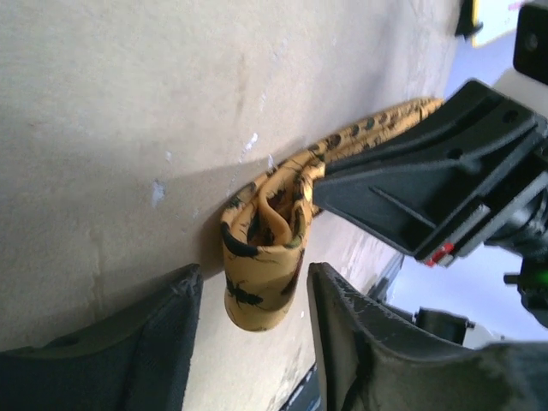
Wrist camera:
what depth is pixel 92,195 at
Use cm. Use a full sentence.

By my estimate, pixel 92,195 is 9.8 cm from the camera.

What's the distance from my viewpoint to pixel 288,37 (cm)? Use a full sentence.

Pixel 288,37 lies at roughly 15.9 cm from the camera.

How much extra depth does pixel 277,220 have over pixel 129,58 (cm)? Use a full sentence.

Compared with pixel 129,58, pixel 277,220 is farther from the lens by 6.1 cm.

